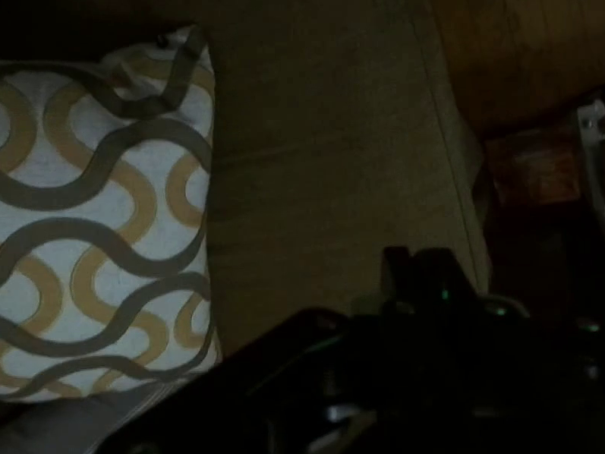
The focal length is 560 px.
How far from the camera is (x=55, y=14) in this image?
24.03 inches

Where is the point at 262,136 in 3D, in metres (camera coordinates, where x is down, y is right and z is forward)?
(-0.094, -0.042, 0.579)

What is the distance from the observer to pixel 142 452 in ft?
0.277

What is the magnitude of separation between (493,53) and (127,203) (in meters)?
0.665

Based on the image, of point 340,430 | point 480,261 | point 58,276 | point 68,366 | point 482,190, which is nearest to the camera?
point 340,430

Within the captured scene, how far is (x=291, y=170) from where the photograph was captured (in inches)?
23.11

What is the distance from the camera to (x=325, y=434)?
120 millimetres

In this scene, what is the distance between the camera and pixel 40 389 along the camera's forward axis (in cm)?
61.3

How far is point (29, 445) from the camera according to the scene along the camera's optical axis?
702 mm

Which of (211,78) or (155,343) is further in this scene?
(155,343)

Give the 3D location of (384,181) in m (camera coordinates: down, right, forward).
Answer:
(-0.046, 0.084, 0.567)

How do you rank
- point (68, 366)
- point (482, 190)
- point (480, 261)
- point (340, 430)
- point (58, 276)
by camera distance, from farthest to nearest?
1. point (482, 190)
2. point (480, 261)
3. point (68, 366)
4. point (58, 276)
5. point (340, 430)

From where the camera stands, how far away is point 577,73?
888mm

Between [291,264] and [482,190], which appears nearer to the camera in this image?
[291,264]

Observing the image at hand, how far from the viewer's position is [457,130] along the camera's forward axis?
62.0 cm

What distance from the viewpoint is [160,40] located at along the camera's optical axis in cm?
55.6

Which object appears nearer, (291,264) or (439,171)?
(439,171)

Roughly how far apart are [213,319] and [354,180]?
0.292m

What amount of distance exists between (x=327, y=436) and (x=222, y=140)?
503 mm

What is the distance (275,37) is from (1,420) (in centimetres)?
63.7

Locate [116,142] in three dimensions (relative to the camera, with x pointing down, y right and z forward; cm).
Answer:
(-7.9, -17.3, 52.4)

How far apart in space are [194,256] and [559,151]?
0.669m

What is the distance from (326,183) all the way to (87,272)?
0.253 meters
